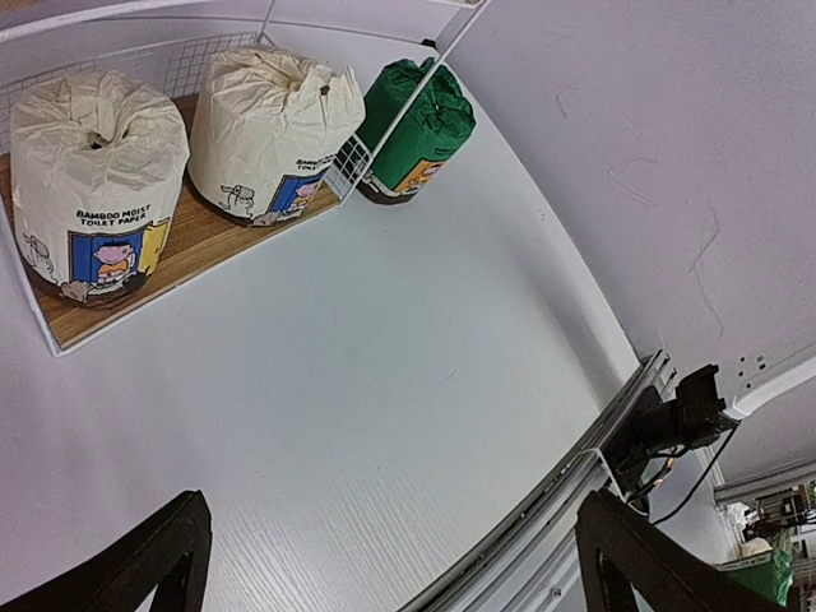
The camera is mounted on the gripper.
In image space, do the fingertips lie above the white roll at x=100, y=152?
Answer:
No
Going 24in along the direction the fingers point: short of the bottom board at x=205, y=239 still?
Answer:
No
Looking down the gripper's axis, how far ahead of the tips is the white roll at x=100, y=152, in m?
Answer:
0.142
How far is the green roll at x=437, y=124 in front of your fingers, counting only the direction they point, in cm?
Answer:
37.6
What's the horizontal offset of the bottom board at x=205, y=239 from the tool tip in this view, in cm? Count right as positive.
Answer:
-15.5
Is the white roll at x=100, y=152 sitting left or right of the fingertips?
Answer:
left
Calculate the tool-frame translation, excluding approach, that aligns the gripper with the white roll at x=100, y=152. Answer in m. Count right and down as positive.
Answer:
[-0.160, -0.078]
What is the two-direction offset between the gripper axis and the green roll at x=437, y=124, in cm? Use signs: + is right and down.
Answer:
[+4.0, -7.0]
